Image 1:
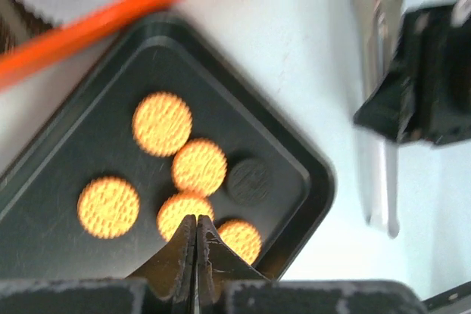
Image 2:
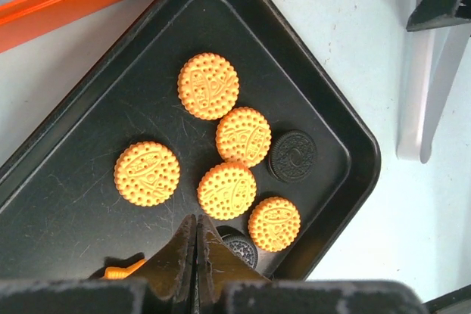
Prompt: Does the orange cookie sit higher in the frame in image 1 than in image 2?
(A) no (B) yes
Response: (A)

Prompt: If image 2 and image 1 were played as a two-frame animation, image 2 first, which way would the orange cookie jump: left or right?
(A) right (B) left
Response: (B)

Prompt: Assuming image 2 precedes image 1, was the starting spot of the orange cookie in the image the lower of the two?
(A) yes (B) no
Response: (B)

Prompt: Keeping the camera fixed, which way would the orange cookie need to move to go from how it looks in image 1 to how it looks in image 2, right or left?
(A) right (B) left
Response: (A)

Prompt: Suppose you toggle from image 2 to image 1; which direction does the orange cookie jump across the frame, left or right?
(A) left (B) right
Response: (A)

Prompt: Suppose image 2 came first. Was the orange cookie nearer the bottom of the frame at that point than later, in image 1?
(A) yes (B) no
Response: (B)

